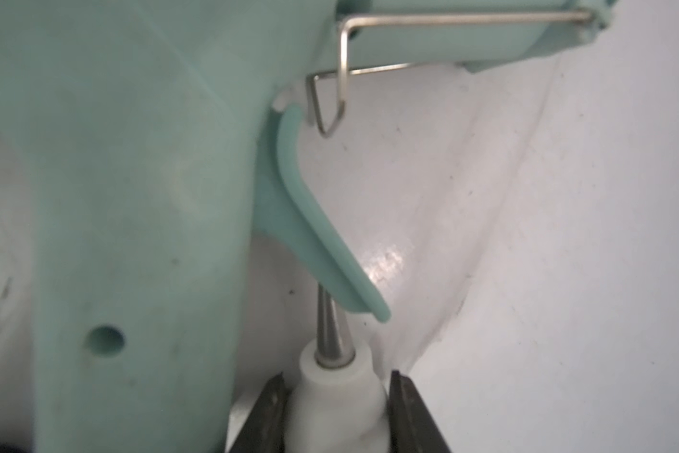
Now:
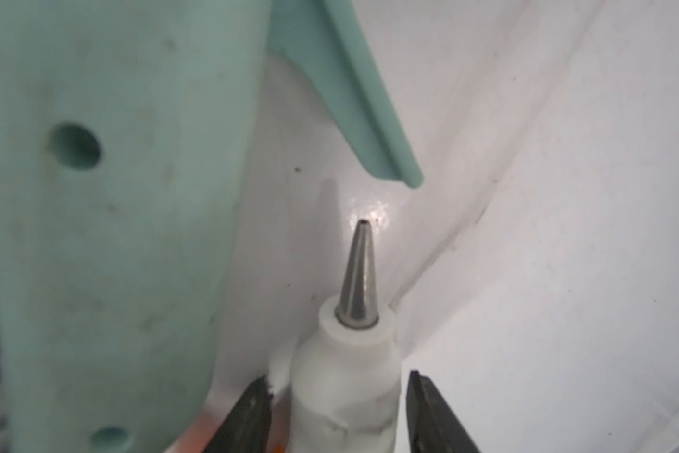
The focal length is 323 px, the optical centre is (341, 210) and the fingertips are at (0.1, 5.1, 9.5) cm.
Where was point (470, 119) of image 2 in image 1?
[436, 230]
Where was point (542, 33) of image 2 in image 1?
[488, 155]
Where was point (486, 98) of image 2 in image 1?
[448, 211]
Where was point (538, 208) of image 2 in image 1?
[513, 292]
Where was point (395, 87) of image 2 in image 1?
[368, 216]
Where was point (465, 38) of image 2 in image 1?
[422, 169]
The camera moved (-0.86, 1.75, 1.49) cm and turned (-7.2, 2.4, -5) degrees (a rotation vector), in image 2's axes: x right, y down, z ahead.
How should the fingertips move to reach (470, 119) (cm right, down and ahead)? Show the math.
Same point in image 1: (436, 230)
Lens distortion: small, but non-square pixels can throw off triangulation
Estimated depth: about 8.3 cm
Right of the camera = (x - centre x) * depth / focal length = (470 - 341) * 8.3 / 323 = 3.3 cm
Down from the camera = (y - centre y) * depth / focal length = (119 - 210) * 8.3 / 323 = -2.3 cm
Offset = (right, down, depth) - fingertips = (3.3, -2.3, 8.3) - (0.1, 5.1, 9.5) = (3.2, -7.4, -1.2) cm
Between the fingers? no
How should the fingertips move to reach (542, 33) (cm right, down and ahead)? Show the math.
Same point in image 1: (488, 155)
Lens distortion: small
Without the rotation = (488, 155) rotated by (7.2, -2.4, 5) degrees = (482, 126)
Parallax in y = 126 - 33 = 93 px
Pixels from centre = 126 - 210 = -84 px
Depth = (focal length * move down - pixels from centre * move ahead) / parallax = (323 * 1.75 - (-84) * 1.49) / 93 = (565.25 - (-125.16)) / 93 = 690.41 / 93 = 7.4 cm
Right of the camera: about 4.6 cm
Down from the camera: about -3.8 cm
Offset = (right, down, depth) - fingertips = (4.6, -3.8, 7.4) - (0.1, 5.1, 9.5) = (4.5, -8.9, -2.1) cm
Between the fingers? no
